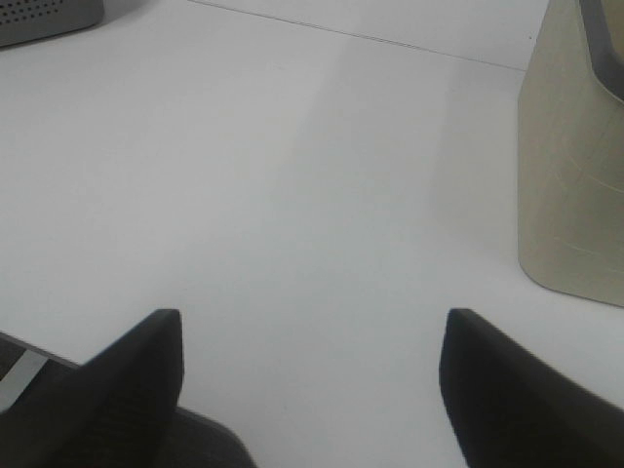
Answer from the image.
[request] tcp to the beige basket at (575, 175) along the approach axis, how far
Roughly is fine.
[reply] Roughly 230 mm.
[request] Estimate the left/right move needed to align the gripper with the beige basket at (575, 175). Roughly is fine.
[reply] About 191 mm right, I think.
